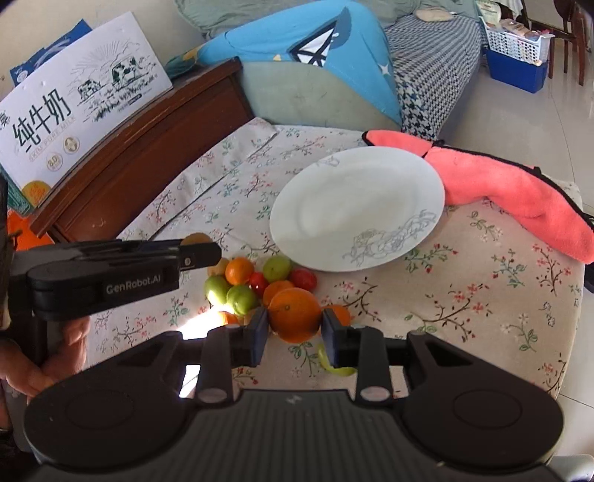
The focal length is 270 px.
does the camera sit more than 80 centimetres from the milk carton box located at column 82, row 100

No

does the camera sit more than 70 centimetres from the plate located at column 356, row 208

No

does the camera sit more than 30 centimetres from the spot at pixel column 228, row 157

Yes

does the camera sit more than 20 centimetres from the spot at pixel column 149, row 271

No

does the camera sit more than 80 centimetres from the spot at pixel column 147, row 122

No

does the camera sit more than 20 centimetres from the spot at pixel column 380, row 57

Yes

